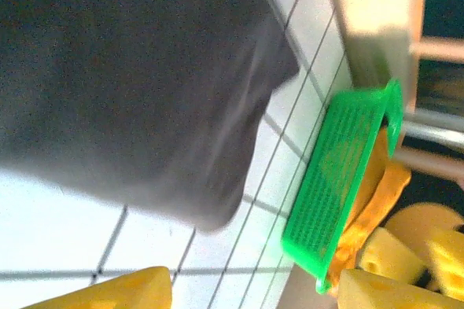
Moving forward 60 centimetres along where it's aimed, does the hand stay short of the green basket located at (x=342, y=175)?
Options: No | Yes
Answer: No
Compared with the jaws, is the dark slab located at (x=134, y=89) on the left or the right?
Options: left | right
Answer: left
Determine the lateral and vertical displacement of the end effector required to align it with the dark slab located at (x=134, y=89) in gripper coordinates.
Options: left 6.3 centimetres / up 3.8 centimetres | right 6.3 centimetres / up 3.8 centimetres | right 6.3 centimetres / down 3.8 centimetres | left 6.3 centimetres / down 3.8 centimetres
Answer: left 6.3 centimetres / up 3.8 centimetres
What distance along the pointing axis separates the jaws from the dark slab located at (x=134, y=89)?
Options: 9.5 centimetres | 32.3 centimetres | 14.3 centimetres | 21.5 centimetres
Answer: 9.5 centimetres
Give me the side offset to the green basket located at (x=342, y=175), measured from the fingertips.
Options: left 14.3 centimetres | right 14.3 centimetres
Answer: right 14.3 centimetres
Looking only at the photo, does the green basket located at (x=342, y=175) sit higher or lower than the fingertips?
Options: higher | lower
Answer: higher
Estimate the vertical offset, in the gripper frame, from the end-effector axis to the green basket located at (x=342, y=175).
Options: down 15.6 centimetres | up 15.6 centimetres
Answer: down 15.6 centimetres
